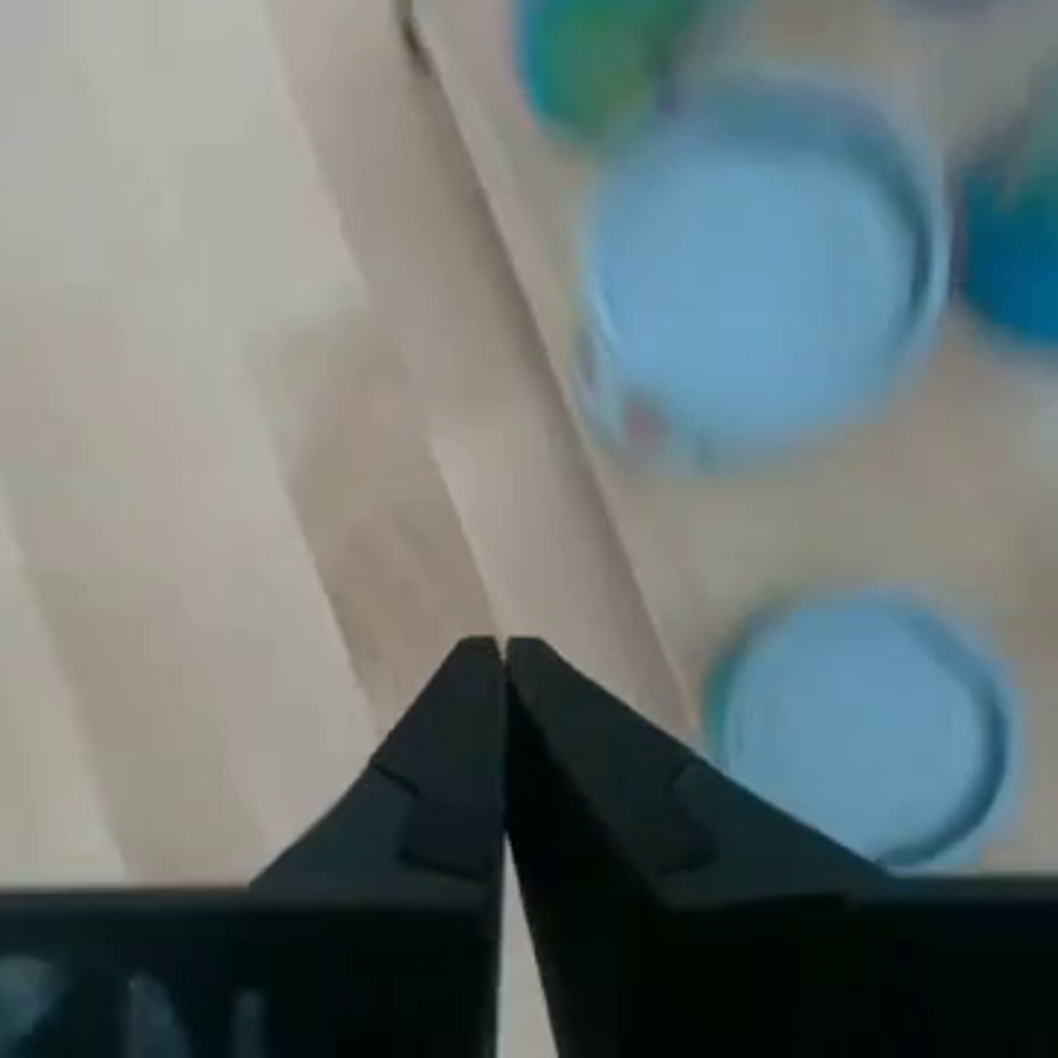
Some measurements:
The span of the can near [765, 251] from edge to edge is 6.0 cm.
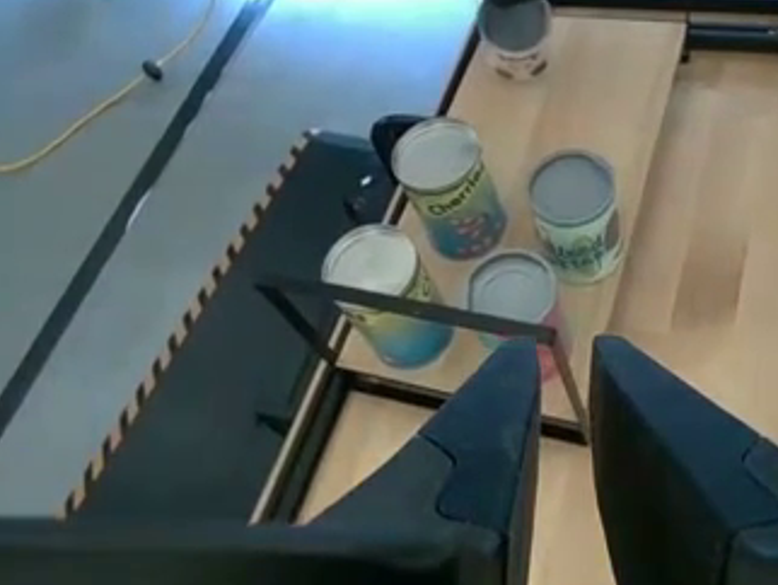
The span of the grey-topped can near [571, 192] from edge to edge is 5.7 cm.
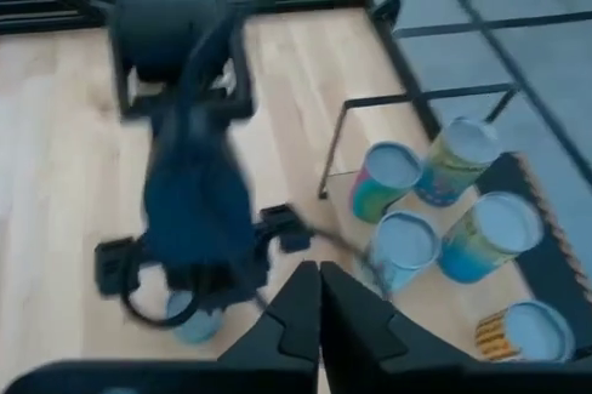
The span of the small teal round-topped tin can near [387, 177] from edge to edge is 5.3 cm.
